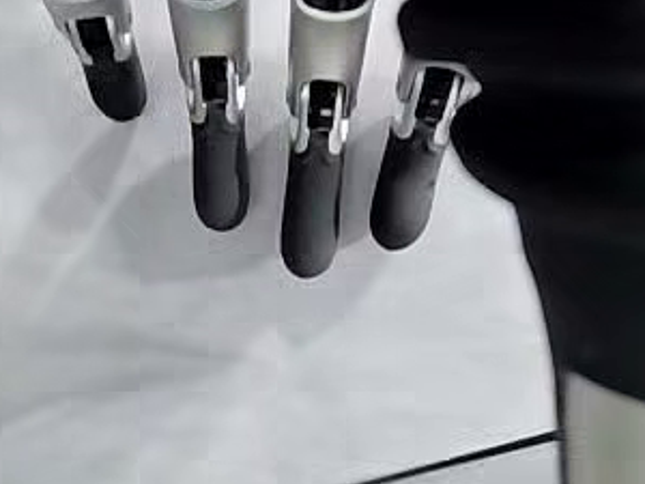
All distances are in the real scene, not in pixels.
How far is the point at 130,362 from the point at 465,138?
189 mm

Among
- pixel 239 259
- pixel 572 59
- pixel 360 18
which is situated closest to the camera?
pixel 572 59

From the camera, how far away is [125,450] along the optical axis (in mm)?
256

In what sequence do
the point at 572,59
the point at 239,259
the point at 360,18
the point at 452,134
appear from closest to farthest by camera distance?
the point at 572,59
the point at 452,134
the point at 360,18
the point at 239,259

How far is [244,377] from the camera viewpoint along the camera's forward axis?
22.9cm

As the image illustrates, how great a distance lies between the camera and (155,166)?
206mm

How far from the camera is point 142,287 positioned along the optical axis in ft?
0.736

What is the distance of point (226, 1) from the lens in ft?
0.444

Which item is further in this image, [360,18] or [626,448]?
[360,18]

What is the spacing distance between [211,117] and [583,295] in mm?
117

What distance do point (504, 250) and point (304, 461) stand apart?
10.6 cm

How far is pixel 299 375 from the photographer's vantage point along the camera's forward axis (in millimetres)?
223

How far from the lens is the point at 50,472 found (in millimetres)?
270

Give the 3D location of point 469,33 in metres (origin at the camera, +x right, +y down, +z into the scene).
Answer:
(0.014, -0.020, 0.066)

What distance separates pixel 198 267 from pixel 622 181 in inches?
6.53

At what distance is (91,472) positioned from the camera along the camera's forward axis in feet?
0.868

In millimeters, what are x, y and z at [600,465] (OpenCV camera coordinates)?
(38, 31, 92)

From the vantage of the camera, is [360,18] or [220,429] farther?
[220,429]

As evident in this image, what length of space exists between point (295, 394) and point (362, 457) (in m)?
0.032

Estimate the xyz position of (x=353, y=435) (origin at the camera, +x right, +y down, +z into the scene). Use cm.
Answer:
(1.1, 6.6, 22.8)

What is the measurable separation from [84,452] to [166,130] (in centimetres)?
14.1

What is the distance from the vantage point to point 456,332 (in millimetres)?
203

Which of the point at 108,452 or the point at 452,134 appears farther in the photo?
the point at 108,452
